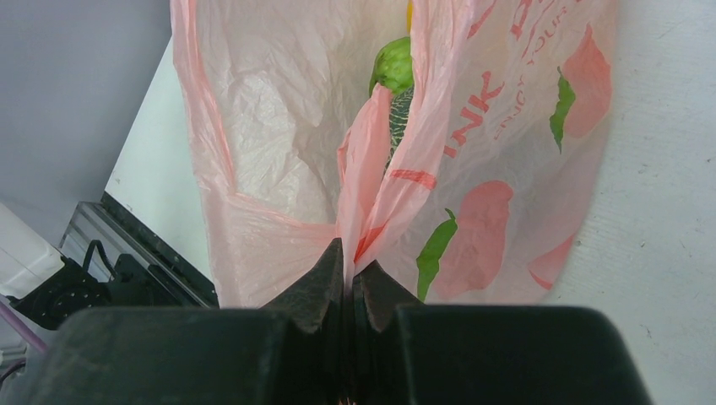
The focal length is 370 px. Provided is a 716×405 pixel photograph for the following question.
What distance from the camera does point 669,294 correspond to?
0.236 m

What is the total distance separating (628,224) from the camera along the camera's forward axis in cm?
25.4

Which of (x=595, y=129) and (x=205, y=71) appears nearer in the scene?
(x=205, y=71)

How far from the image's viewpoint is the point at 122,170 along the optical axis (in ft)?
1.991

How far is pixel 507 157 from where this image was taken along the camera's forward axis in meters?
0.289

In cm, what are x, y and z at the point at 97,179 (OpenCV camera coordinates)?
(-46.3, -4.1, 65.1)

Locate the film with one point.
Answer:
[473,169]

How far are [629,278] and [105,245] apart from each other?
26.51 inches

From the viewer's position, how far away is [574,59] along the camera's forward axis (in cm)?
28.0

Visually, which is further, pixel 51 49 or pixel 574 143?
pixel 51 49

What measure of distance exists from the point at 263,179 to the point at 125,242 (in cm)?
45.1

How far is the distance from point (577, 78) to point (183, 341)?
33.1 cm

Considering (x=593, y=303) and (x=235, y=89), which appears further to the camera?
(x=593, y=303)

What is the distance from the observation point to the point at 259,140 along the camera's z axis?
0.227m

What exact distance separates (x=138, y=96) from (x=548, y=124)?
66.6 centimetres

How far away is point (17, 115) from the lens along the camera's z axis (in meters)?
0.538

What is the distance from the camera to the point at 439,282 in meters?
0.280

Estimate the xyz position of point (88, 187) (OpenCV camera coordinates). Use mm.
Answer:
(-475, -25, 645)
